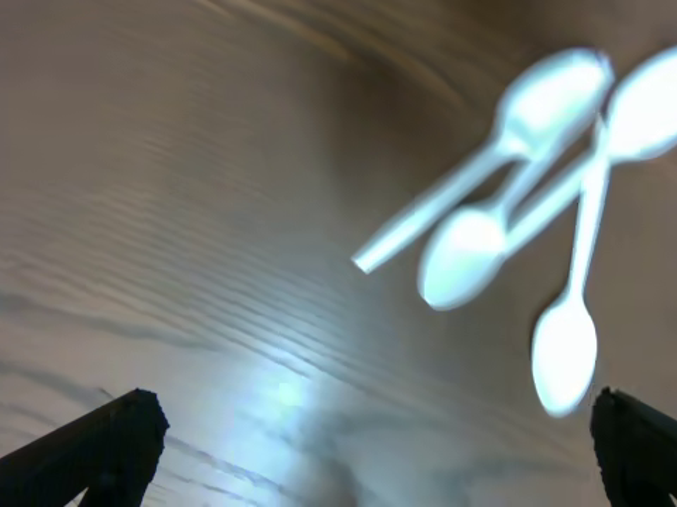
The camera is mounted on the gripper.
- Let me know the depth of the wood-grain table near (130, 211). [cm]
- 27.3cm
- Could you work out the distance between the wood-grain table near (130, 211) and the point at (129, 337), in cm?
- 7.5cm
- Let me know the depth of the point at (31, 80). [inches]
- 10.6in
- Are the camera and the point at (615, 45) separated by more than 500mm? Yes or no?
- no
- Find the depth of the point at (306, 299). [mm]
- 272mm
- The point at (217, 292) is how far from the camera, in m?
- 0.275m
